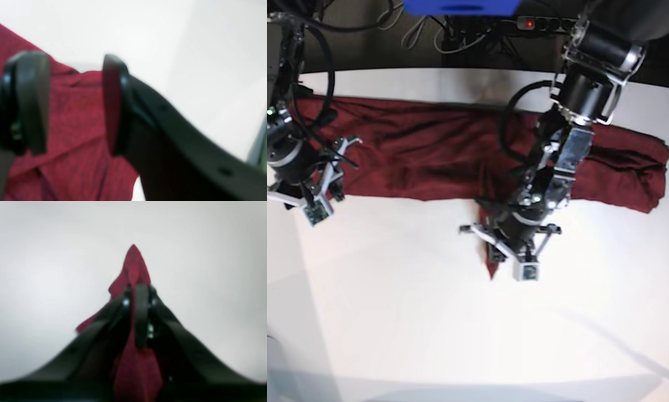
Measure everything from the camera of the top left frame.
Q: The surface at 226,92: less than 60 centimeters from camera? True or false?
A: true
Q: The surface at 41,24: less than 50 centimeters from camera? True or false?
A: true
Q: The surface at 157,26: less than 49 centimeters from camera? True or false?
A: true
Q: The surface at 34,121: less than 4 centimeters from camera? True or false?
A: false
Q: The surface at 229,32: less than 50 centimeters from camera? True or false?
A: true
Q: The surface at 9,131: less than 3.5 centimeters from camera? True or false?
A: false
